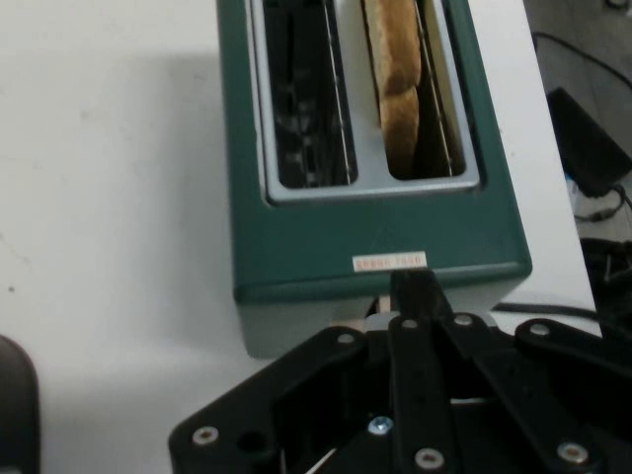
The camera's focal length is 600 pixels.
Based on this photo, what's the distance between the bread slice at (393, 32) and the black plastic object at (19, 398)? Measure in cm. approx. 28.3cm
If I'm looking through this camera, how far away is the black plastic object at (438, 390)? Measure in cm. approx. 11.4cm
